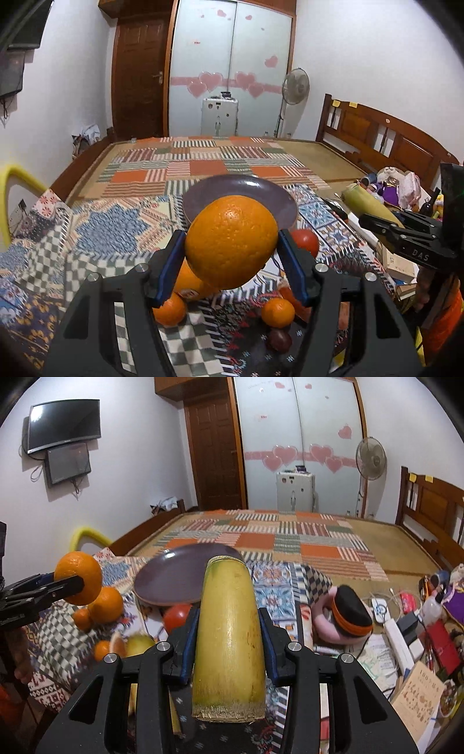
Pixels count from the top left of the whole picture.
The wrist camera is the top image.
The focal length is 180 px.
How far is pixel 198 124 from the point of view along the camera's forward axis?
2050mm

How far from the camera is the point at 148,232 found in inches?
9.79

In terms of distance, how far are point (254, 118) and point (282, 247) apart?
227.3 centimetres

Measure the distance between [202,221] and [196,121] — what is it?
212.0 cm

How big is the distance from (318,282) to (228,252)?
0.048m

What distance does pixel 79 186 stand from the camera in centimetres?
61.0

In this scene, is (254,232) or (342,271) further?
(342,271)

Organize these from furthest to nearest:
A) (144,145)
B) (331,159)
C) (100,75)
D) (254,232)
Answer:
(100,75) > (331,159) > (144,145) > (254,232)

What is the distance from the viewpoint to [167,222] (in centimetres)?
27.3

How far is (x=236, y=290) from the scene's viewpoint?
0.597 ft

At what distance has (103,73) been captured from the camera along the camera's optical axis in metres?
1.640

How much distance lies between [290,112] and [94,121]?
8.278 feet

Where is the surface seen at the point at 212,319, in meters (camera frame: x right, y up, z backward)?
(-0.021, -0.137, -0.146)

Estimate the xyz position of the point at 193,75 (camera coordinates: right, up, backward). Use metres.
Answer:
(-0.441, 1.277, -1.725)

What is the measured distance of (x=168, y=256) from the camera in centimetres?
8.3

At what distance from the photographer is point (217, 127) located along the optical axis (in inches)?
69.11
